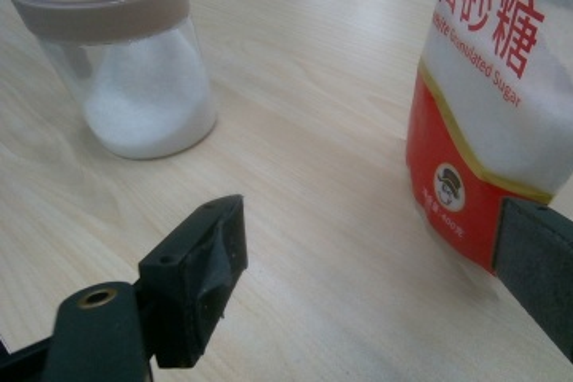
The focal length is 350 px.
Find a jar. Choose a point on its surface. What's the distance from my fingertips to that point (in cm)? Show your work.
Where the fingertips would meet: pixel (364, 211), depth ≈ 11.2 cm
Jar: pixel (120, 46), depth ≈ 17.1 cm
Forward = object depth - fingertip depth = 17.1 - 11.2 = 5.9 cm
Right of the fingertips ≈ -11.6 cm
Down from the fingertips ≈ -7.8 cm
Total distance = √(forward² + right² + down²) = √(5.9² + (-11.6)² + (-7.8)²) = 15.2 cm
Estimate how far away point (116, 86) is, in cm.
18.5
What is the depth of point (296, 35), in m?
0.350
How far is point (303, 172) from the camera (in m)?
0.216
